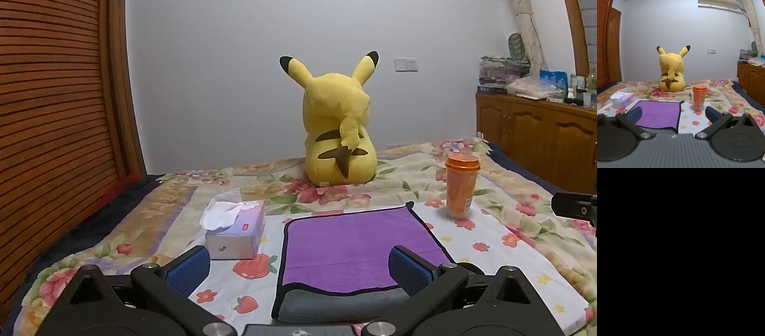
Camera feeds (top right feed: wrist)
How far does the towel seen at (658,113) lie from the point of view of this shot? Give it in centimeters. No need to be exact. 48 centimeters, roughly.
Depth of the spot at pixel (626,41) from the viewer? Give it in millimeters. Somewhere near 1707 millimeters.
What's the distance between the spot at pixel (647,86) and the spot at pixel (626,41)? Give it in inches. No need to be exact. It's about 56 inches.
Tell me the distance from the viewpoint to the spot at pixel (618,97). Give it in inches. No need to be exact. Somewhere near 20 inches.
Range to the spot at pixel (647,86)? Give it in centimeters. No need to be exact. Maybe 104 centimeters.
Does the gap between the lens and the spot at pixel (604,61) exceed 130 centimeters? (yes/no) no
